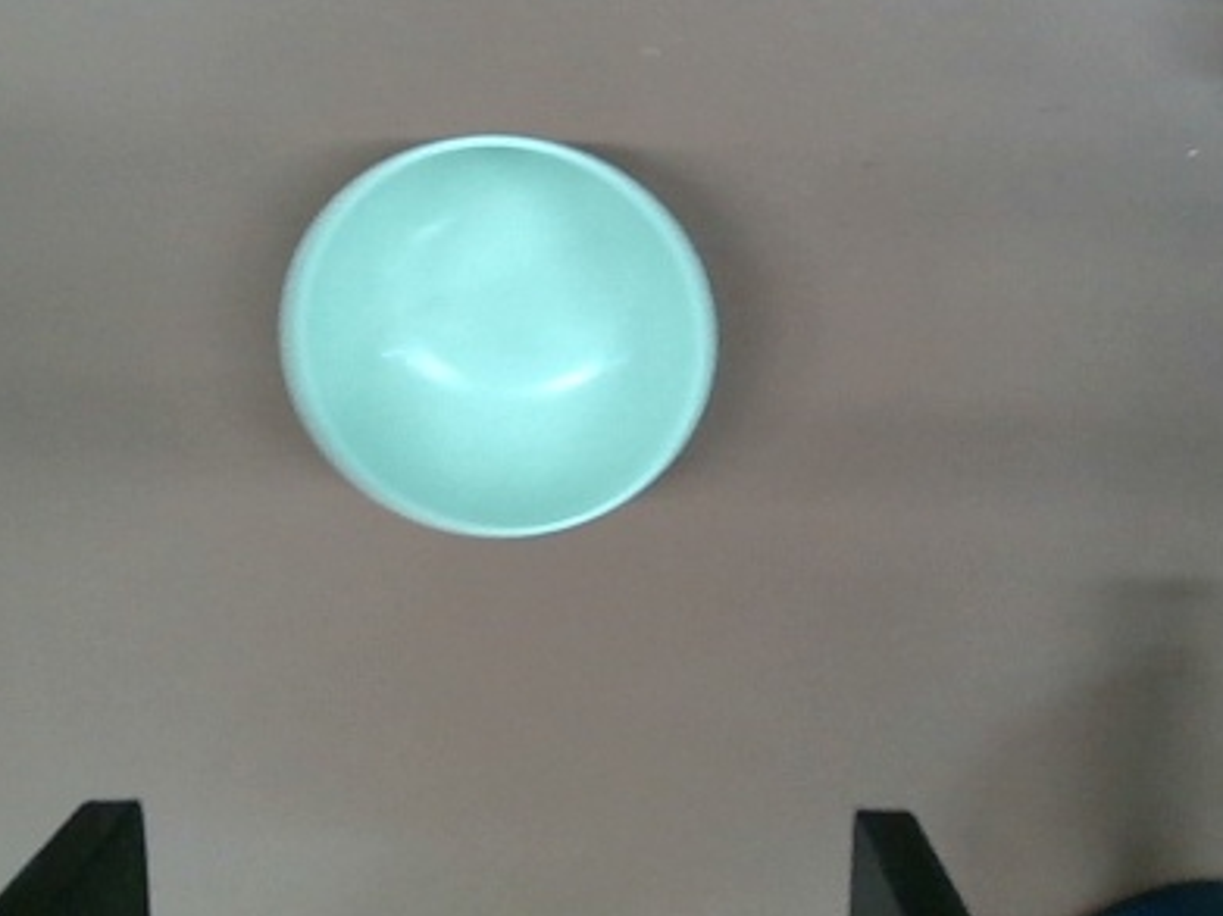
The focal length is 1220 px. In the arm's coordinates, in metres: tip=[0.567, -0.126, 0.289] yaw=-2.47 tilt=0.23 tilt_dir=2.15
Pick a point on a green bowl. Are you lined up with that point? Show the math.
Green bowl: pixel (495, 298)
Going straight down, the gripper lands at: (565, 294)
Error right in the image: about -0.025 m
Error up in the image: about -0.003 m
Image right, in the arm's axes = (cos(yaw), sin(yaw)) = (cos(-2.47), sin(-2.47)) = (-0.783, -0.622)
Image up, in the arm's axes = (-sin(yaw), cos(yaw)) = (0.622, -0.783)
Move = error right * image right + error up * image up = -0.025 * (-0.783, -0.622) + (-0.003) * (0.622, -0.783) = (0.018, 0.018) m
Target = tip + move = (0.567, -0.126) + (0.018, 0.018) = (0.585, -0.108) m
Distance to move = sqrt(0.018^2 + 0.018^2) = 0.025 m
Lined up (within 0.02 m)? 0.025 >= 0.02, so no
